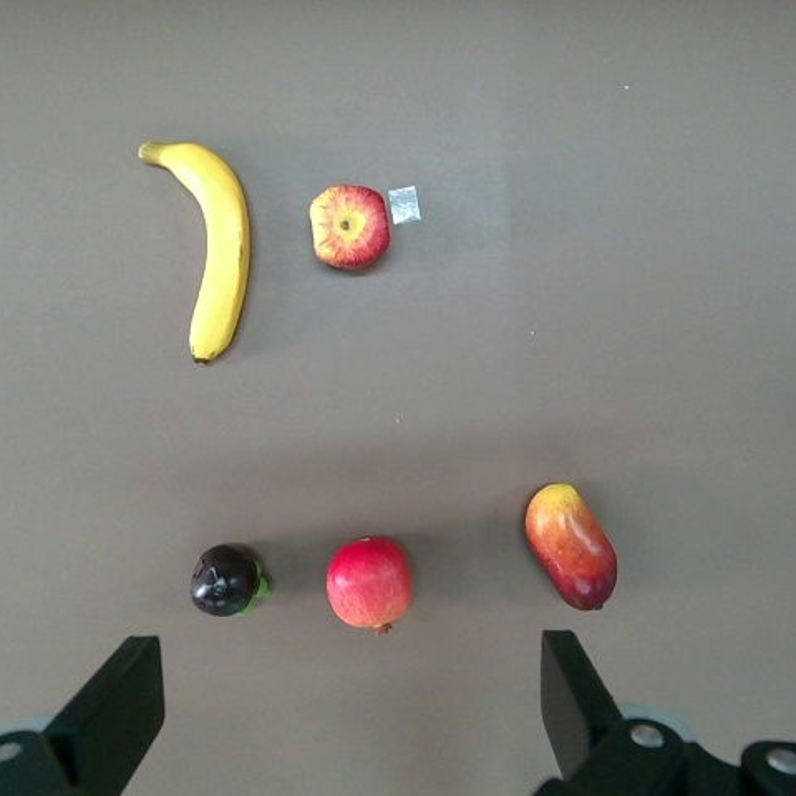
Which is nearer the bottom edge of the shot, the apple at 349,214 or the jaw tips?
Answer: the jaw tips
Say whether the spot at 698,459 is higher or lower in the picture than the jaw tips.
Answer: higher
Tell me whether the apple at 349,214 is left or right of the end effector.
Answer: left
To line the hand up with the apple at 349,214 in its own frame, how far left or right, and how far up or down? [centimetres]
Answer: 2.8 cm to the left and 18.2 cm up
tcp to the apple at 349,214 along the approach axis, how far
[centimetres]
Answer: 36.3 cm
